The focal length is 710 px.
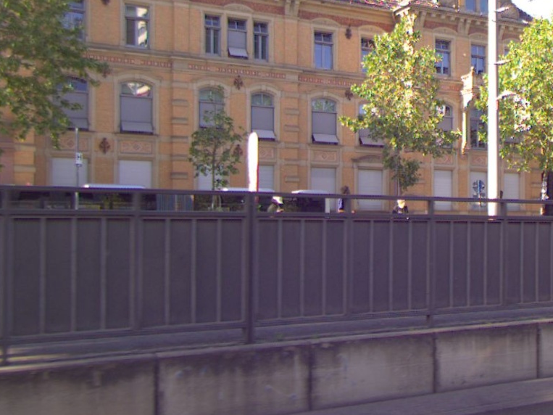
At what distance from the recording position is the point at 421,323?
5224 millimetres

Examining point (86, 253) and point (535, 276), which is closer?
point (86, 253)

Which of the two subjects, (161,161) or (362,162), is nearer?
(161,161)

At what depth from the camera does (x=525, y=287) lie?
5.64 metres

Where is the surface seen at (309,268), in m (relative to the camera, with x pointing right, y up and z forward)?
(0.23, -0.40, 4.97)

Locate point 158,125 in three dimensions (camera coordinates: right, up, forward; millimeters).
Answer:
(-6236, 4318, 40569)

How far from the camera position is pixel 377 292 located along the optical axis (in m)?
5.13

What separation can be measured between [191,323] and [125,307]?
16.6 inches

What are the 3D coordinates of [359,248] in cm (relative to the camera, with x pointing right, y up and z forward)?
(61, -28, 514)

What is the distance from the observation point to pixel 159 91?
133 feet

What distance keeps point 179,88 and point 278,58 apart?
6.22 m

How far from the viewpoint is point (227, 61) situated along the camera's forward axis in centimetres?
4161

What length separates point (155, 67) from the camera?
40.4m

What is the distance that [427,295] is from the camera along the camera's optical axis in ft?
17.4

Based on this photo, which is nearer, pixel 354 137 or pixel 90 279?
pixel 90 279

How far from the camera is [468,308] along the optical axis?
18.1 feet

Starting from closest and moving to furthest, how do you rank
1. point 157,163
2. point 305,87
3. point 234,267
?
point 234,267
point 157,163
point 305,87

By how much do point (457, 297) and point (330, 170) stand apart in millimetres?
39198

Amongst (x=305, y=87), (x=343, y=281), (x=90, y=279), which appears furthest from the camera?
(x=305, y=87)

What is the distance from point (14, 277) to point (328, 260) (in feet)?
6.39

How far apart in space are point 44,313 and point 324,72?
133 ft

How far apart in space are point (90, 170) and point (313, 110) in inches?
521

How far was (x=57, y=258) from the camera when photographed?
14.4ft
